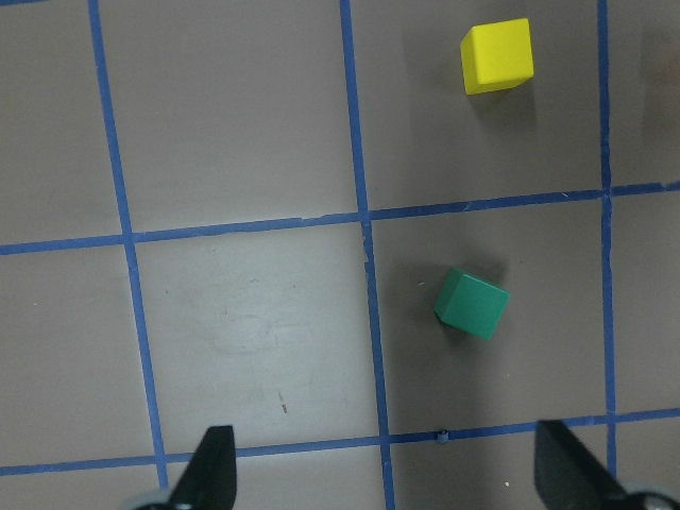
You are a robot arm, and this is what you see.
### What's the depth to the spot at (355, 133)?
It's 481 millimeters away.

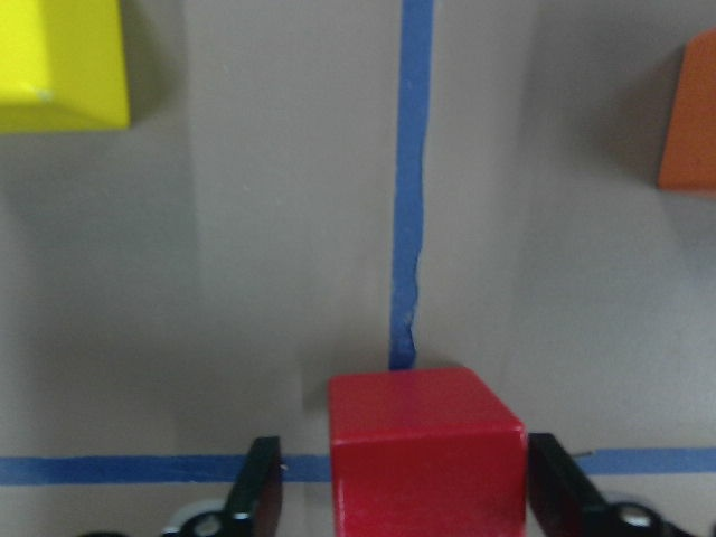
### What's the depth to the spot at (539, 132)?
It's 169 millimeters away.

